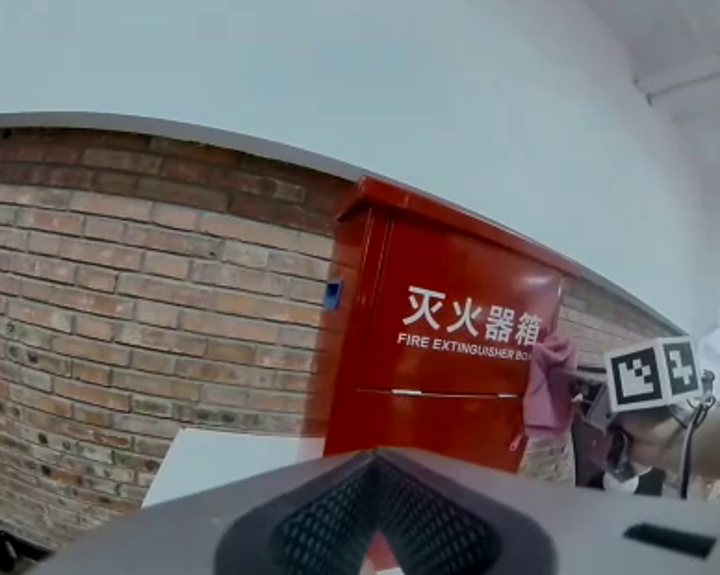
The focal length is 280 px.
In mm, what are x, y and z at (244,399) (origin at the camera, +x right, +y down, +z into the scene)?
(-299, 283, 655)

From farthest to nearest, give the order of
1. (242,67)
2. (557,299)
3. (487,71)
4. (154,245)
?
(487,71)
(154,245)
(242,67)
(557,299)

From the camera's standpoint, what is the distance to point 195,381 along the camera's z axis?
61.9 cm

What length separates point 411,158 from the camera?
2.014 ft

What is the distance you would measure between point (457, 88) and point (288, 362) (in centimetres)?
84.6

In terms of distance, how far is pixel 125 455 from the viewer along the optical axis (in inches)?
21.71

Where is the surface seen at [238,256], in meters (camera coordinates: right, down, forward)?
(-0.292, -0.076, 0.650)

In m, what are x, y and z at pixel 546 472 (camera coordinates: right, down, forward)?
(0.912, 0.894, 1.040)

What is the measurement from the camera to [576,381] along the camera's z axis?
28.9 centimetres

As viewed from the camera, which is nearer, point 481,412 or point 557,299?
point 481,412

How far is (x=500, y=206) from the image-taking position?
699 millimetres

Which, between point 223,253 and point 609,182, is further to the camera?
point 609,182

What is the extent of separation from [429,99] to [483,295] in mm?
558

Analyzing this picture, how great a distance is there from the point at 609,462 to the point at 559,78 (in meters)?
1.221

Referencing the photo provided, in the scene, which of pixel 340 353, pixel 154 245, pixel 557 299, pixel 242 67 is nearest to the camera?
pixel 340 353

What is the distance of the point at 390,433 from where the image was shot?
0.299 metres

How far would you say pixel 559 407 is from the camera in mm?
326

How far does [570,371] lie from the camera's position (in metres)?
0.306

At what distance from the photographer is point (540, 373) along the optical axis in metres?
0.347

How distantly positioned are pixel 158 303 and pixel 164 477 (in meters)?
0.387

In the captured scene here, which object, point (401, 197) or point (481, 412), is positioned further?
point (481, 412)

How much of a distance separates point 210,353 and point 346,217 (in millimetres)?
493

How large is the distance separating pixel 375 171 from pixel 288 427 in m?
0.677
